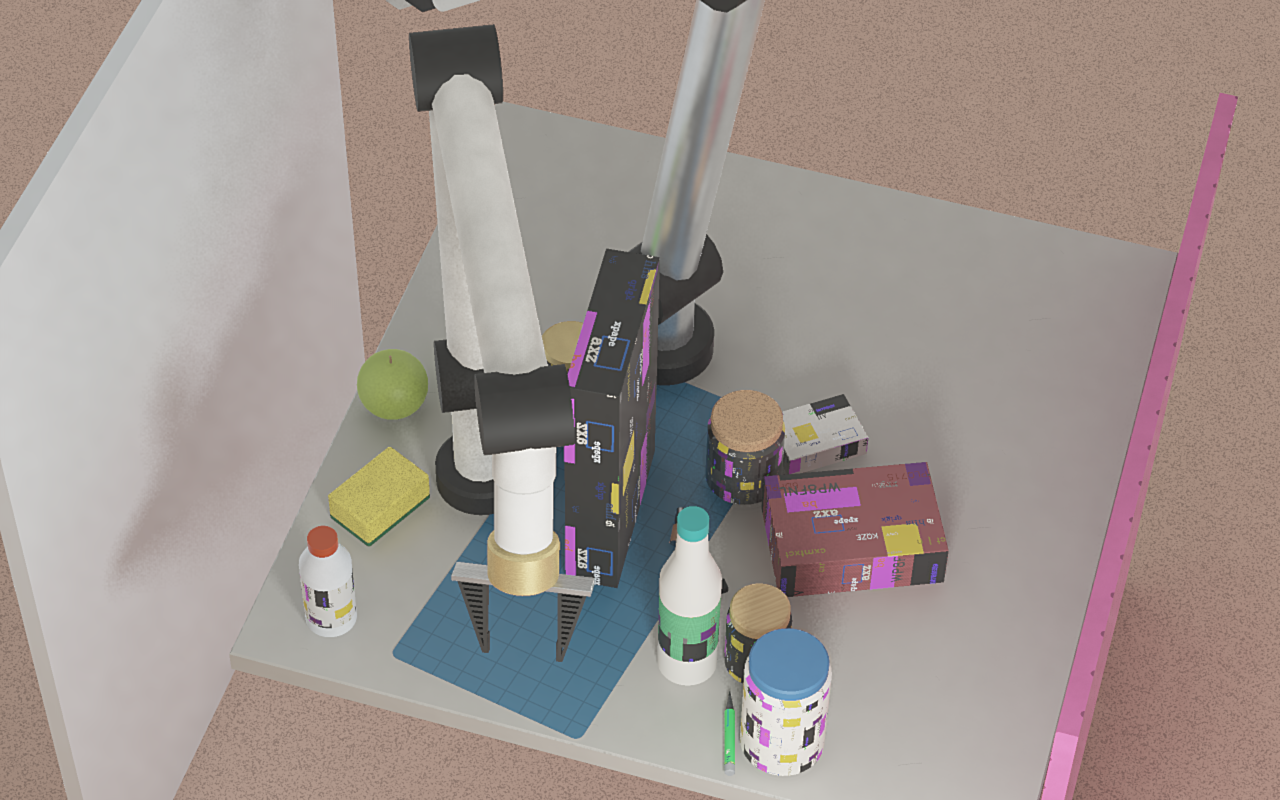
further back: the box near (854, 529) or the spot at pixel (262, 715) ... the spot at pixel (262, 715)
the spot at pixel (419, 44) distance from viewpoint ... 2.72m
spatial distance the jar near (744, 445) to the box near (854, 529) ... 0.14m
